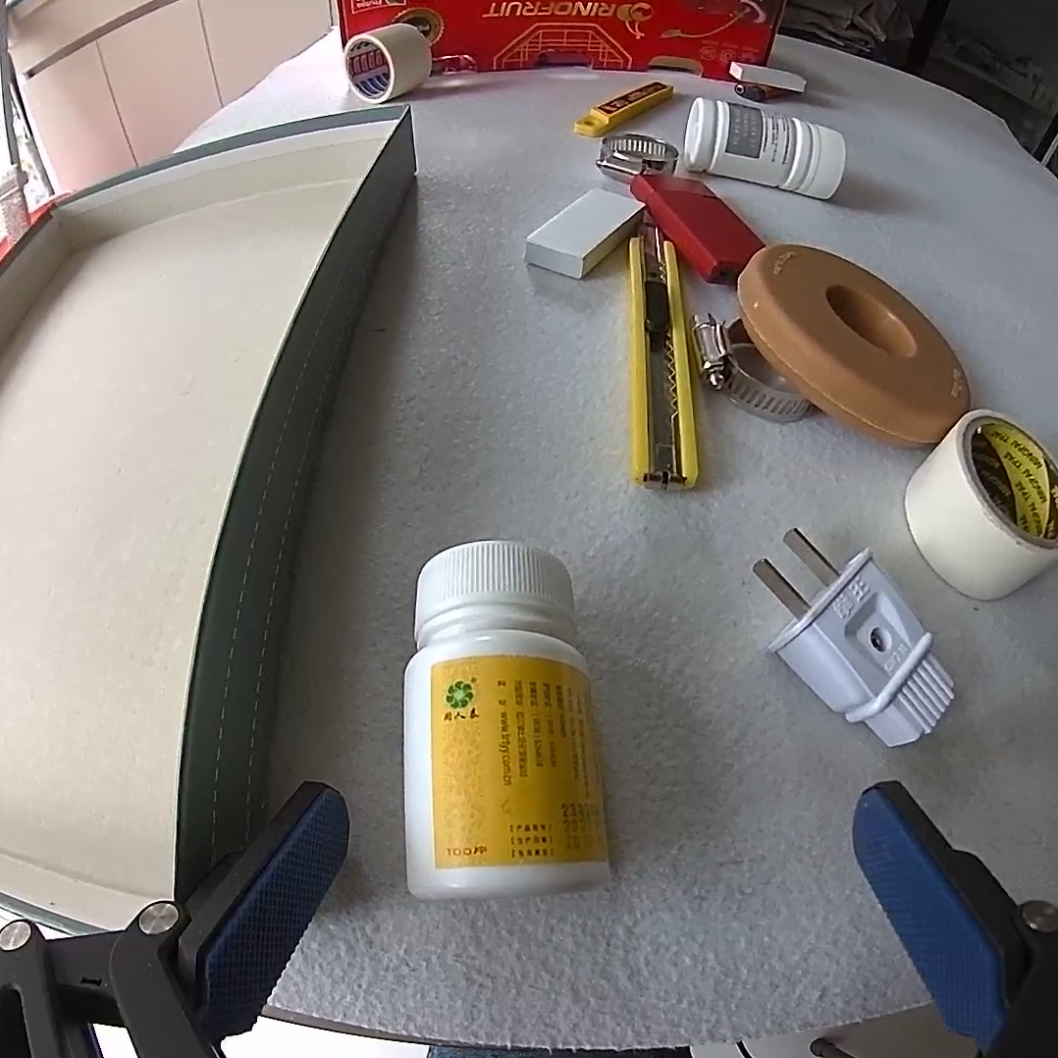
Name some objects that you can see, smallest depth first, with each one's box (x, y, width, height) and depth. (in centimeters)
1. white pill bottle: [404, 541, 205, 358]; 8.7 cm
2. white electrical plug: [754, 529, 200, 218]; 12.4 cm
3. brown round disc: [738, 244, 233, 202]; 14.7 cm
4. yellow utility knife: [628, 217, 71, 273]; 15.2 cm
5. metal hose clamp: [693, 314, 118, 109]; 15.6 cm
6. small white box: [525, 188, 119, 91]; 17.6 cm
7. red box: [630, 175, 134, 108]; 18.1 cm
8. white pill bottle: [682, 97, 164, 102]; 19.6 cm
9. metal hose clamp: [597, 133, 82, 50]; 20.1 cm

